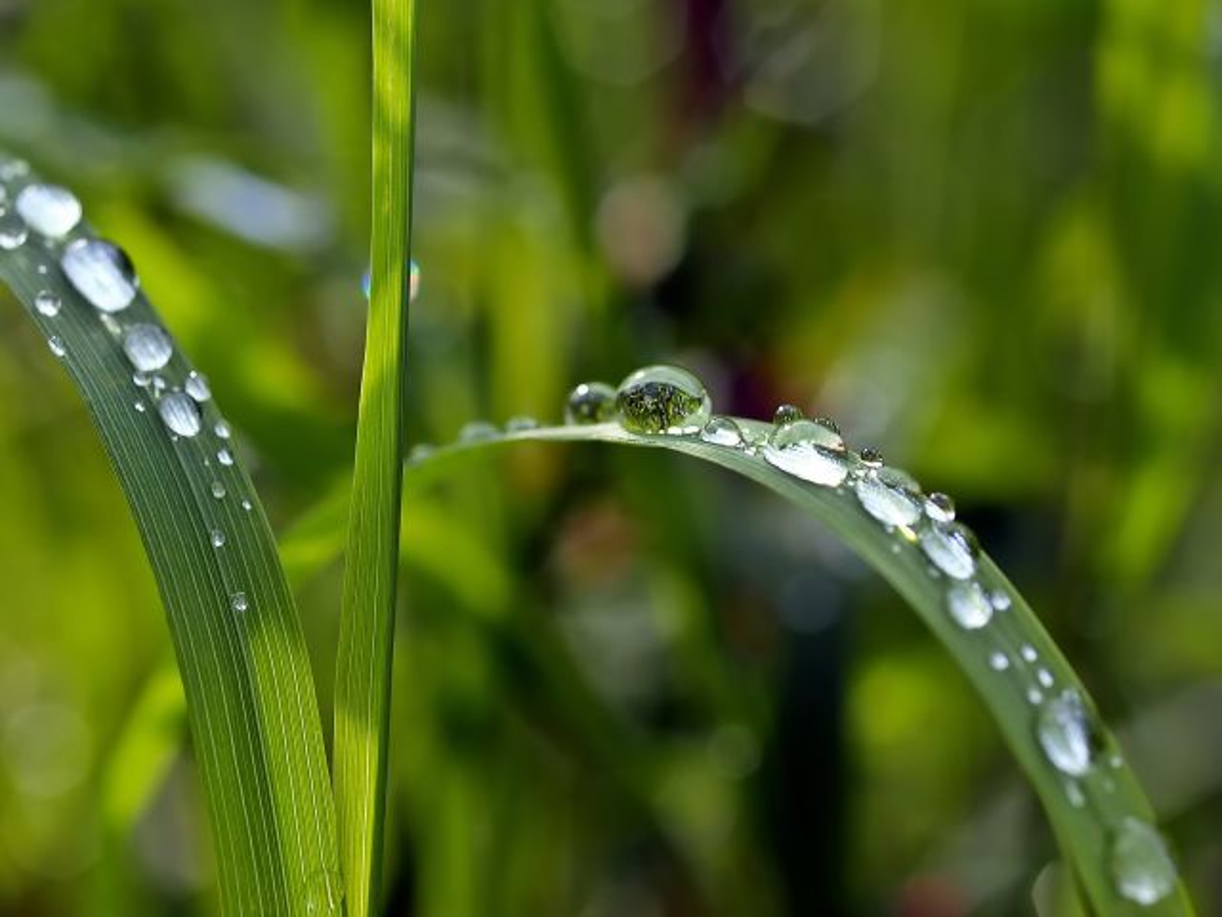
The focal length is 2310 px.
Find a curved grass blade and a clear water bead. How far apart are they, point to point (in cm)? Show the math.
Curved grass blade: at (980, 656), depth ≈ 7.2 cm
Clear water bead: at (663, 402), depth ≈ 7.9 cm
Difference in the image plane ≈ 1.3 cm
Depth difference = 7.9 - 7.2 = 0.7 cm
Distance = √(difference in the image plane² + depth difference²) = √(1.3² + 0.7²) = 1.5 cm
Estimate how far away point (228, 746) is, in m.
0.071
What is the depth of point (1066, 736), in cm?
7.1
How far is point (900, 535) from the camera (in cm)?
7.4
